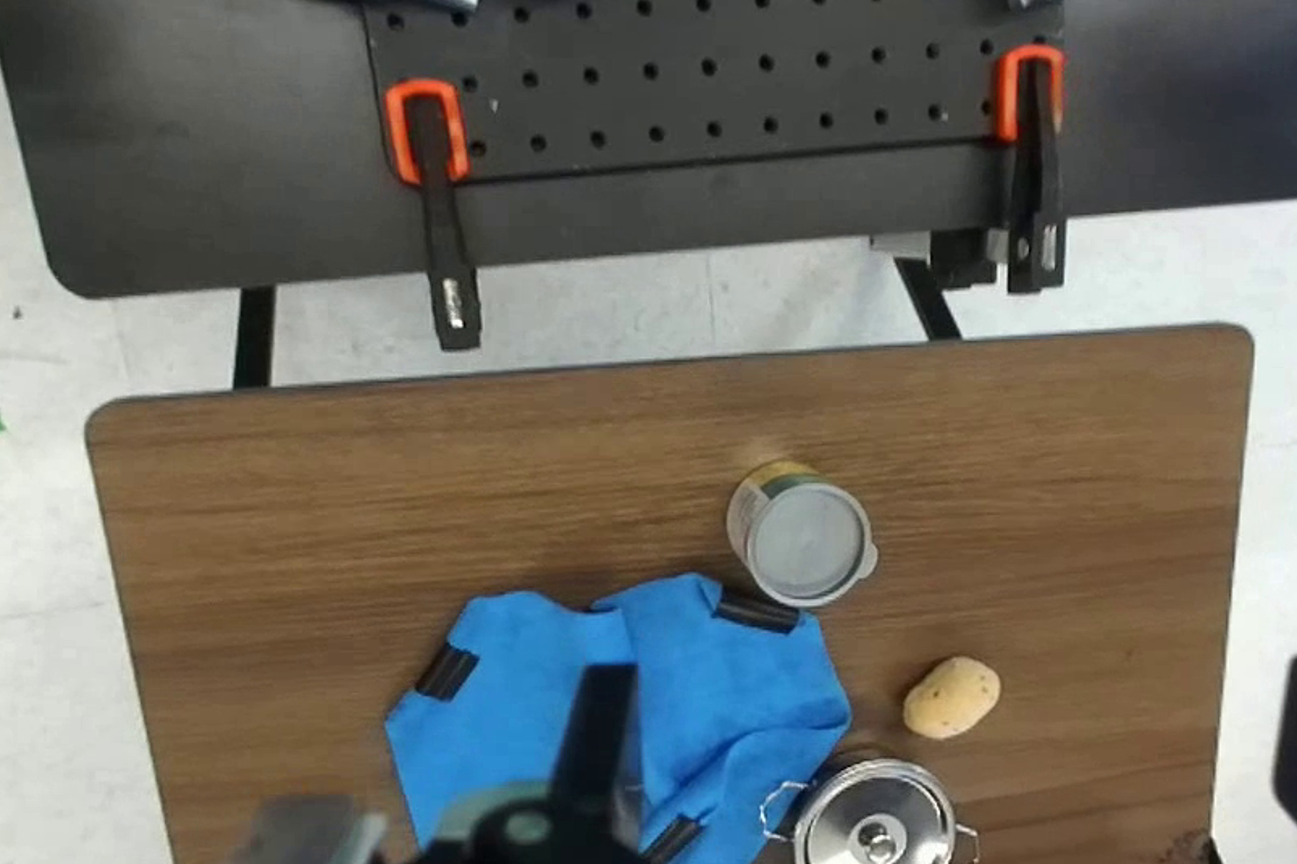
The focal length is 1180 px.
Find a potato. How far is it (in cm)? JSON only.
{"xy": [952, 696], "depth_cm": 71.5}
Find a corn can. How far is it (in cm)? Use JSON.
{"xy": [805, 538], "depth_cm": 62.8}
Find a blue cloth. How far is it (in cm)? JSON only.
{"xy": [717, 704], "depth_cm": 69.9}
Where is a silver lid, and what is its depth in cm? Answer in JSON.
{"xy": [877, 834], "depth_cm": 71.7}
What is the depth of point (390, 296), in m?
1.242
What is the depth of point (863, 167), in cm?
56.2
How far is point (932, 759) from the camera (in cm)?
75.1
